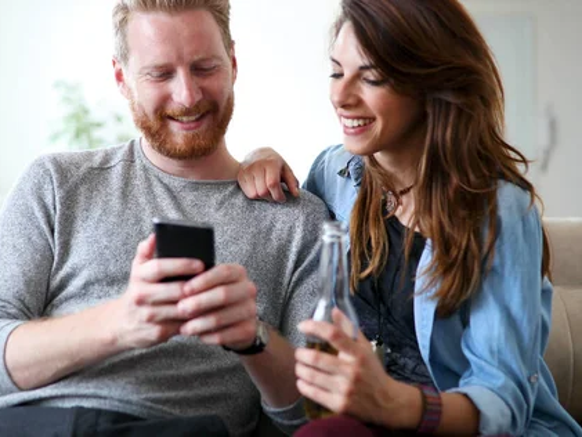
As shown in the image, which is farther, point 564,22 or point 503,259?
point 564,22

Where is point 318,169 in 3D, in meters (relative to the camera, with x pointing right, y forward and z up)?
(0.06, 2.07, 0.11)

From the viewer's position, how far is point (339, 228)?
3.80 ft

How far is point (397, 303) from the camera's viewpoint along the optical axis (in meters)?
1.68

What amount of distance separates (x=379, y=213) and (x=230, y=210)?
291 millimetres

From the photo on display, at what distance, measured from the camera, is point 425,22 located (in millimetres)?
1581

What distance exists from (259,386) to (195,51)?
0.67 m

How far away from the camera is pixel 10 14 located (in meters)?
6.20

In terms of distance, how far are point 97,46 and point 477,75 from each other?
4.94 metres

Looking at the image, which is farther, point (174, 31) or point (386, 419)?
point (174, 31)

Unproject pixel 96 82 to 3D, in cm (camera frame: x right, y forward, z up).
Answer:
(-129, 620, 90)

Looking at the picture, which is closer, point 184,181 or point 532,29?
point 184,181

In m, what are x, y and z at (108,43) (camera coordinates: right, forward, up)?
(-1.20, 6.19, 1.15)

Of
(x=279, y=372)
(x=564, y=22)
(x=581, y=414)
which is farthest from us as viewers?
(x=564, y=22)

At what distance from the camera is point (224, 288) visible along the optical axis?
51.1 inches

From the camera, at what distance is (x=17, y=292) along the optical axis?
1.65m

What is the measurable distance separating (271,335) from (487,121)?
0.53 metres

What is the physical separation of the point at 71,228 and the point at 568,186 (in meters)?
4.64

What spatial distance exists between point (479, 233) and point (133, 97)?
76 cm

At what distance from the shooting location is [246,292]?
134cm

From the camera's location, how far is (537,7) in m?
5.94

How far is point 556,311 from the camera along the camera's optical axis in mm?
2257

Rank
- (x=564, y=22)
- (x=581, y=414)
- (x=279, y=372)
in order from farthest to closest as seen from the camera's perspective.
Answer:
1. (x=564, y=22)
2. (x=581, y=414)
3. (x=279, y=372)
